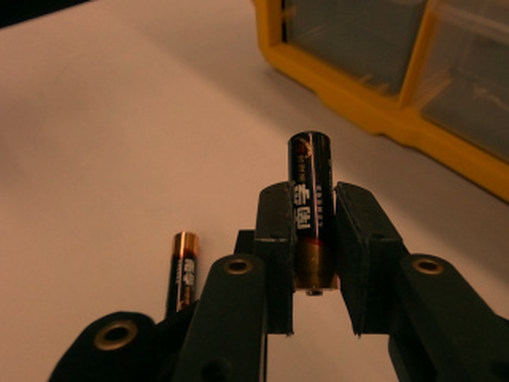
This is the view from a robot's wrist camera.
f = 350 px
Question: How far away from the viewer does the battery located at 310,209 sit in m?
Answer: 0.086 m

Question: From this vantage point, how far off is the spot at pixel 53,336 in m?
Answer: 0.175 m

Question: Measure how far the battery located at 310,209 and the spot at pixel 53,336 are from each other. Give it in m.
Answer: 0.157 m

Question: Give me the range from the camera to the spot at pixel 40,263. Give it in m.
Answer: 0.203 m

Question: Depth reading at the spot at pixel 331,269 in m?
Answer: 0.084 m

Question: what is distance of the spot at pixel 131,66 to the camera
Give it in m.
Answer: 0.326 m

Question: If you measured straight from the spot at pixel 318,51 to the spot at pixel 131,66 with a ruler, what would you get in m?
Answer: 0.175 m

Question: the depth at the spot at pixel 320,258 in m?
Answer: 0.083 m

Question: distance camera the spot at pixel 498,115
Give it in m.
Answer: 0.178 m

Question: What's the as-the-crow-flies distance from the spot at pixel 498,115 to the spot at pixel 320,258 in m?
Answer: 0.162 m

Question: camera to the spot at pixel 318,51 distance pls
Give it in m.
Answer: 0.259 m

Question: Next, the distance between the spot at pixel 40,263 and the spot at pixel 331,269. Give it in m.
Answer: 0.183 m

